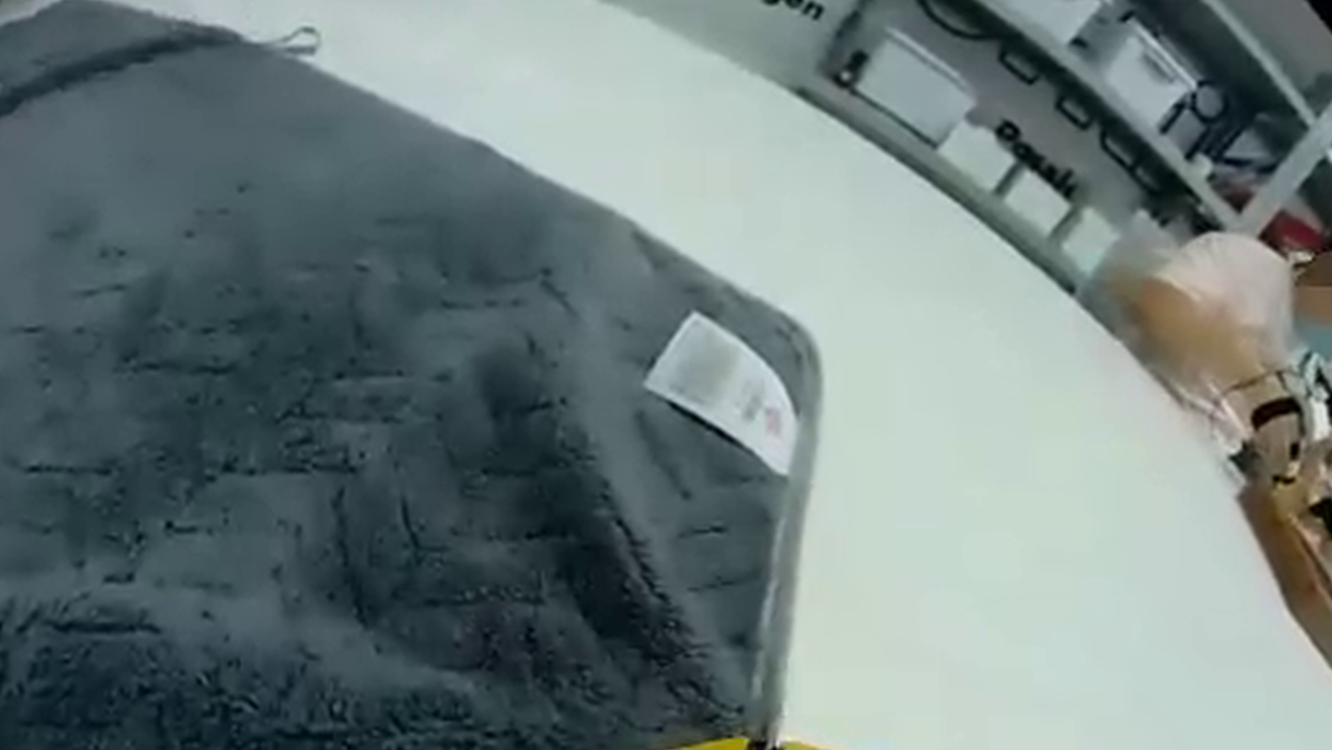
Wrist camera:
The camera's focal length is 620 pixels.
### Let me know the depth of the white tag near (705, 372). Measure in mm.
187

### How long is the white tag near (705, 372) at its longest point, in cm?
4.8

